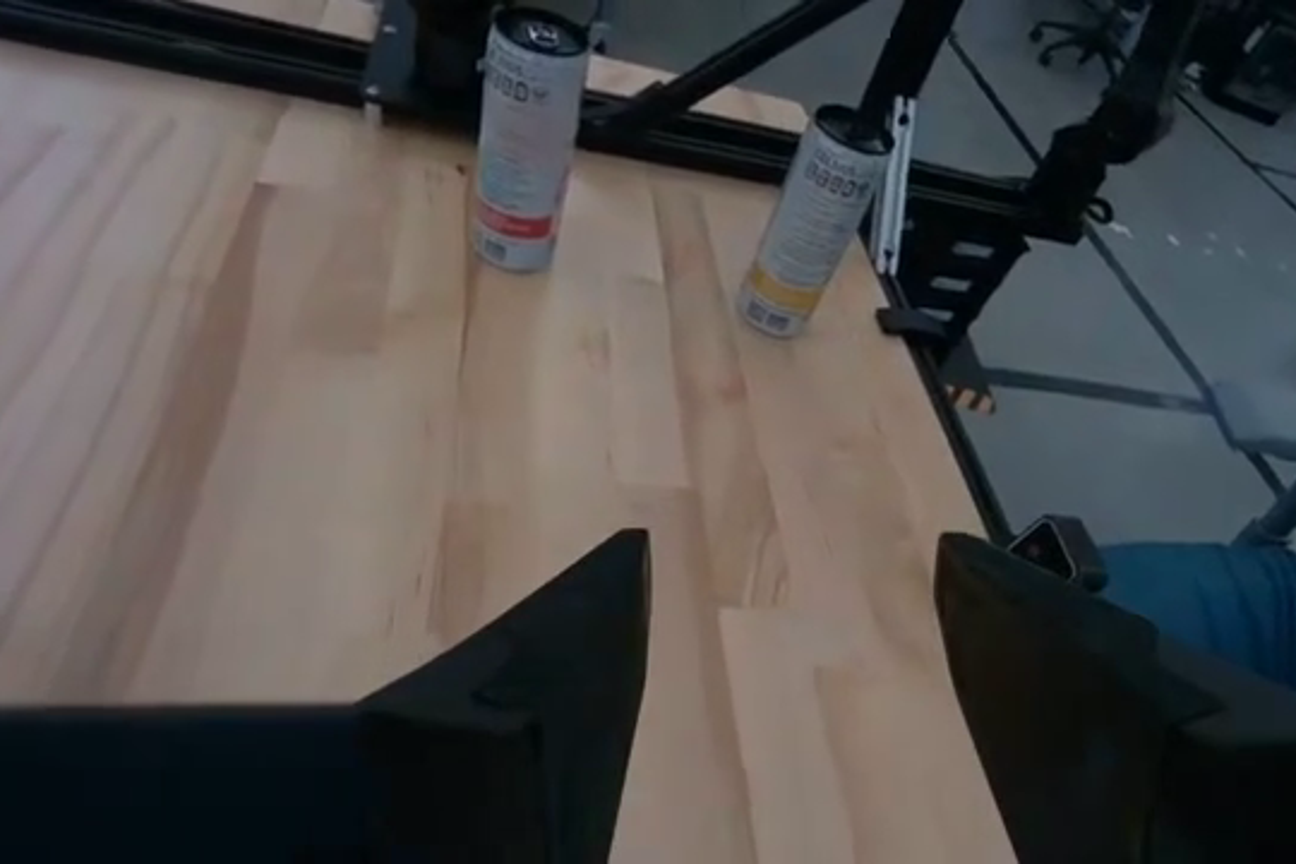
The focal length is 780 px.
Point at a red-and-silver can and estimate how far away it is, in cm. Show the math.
Position in the image: (536, 44)
Opposite edges: (481, 132), (573, 148)
Size in the image = √((573 - 481)² + (148 - 132)²) = 93 px
Actual size ≈ 5.5 cm
Depth = focal length · actual size / size in the image = 780 · 5.5 / 93 = 46.1 cm
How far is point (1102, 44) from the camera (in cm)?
419.1
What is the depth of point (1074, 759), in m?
0.073
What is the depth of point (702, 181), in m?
0.692
